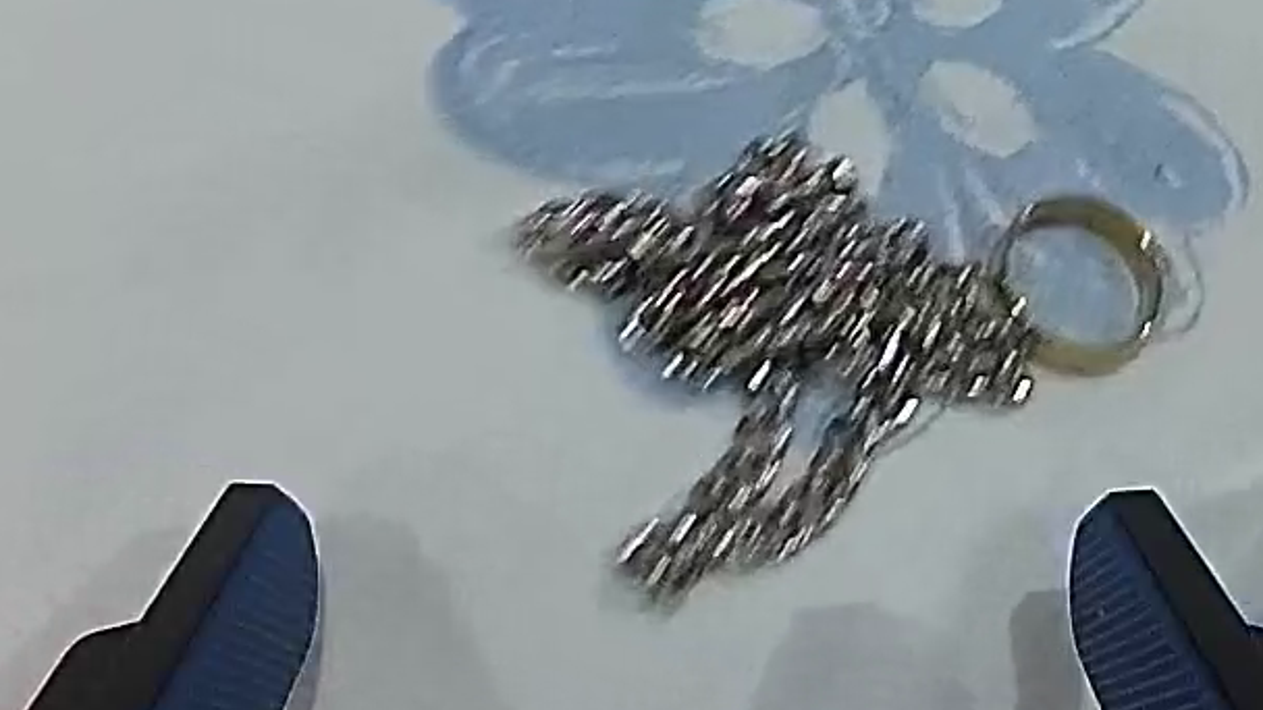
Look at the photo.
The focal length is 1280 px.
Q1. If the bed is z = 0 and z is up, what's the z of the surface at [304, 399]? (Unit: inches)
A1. It's 0 inches up.

